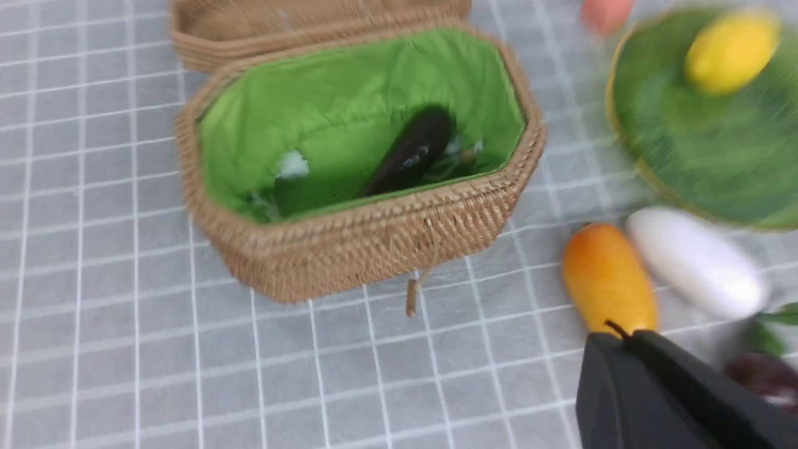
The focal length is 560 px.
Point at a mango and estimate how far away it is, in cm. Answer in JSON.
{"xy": [607, 277], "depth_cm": 45.5}
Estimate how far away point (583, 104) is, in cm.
57.5
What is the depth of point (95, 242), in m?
0.51
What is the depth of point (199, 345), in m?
0.47
